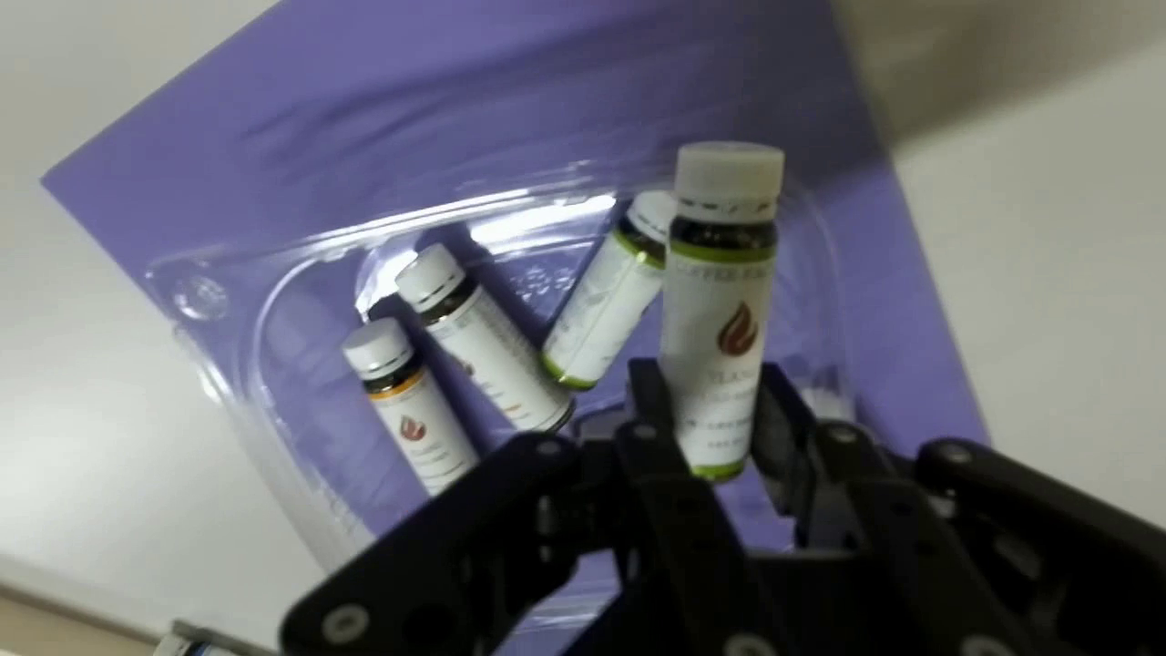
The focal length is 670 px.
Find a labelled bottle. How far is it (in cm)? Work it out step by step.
Location: (721, 300)
Edges: (663, 305), (768, 316)
Size in the image = sqrt((768 - 663)**2 + (316 - 305)**2) = 106 px
Real size ~ 2.3 cm
Distance = focal length * real size / size in the image = 670 * 2.3 / 106 = 14.5 cm
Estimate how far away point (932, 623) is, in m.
0.074
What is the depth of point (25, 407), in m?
0.289
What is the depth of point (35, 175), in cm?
23.6
